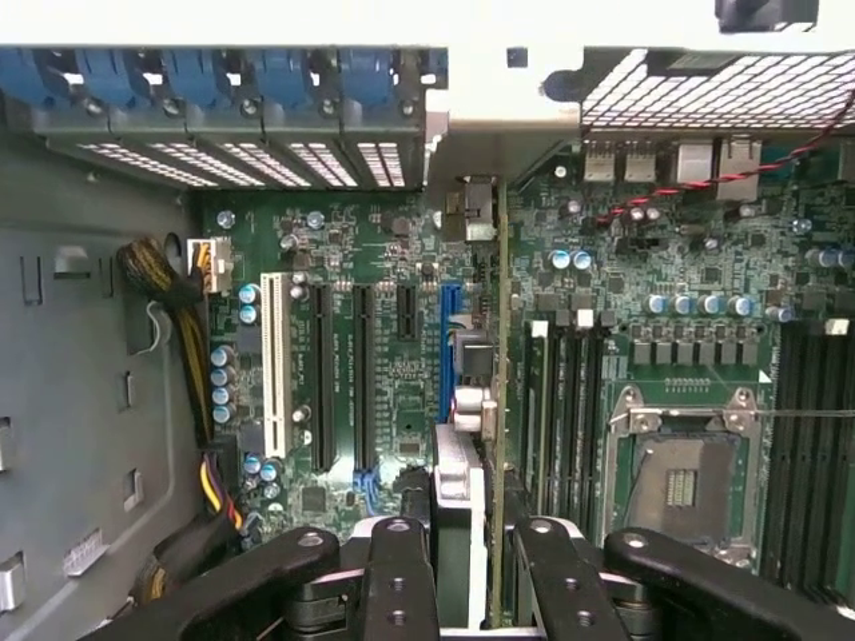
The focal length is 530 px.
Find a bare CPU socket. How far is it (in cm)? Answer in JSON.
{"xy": [681, 482], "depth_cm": 26.0}
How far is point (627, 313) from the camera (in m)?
0.251
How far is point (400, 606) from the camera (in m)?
0.078
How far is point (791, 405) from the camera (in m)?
0.254
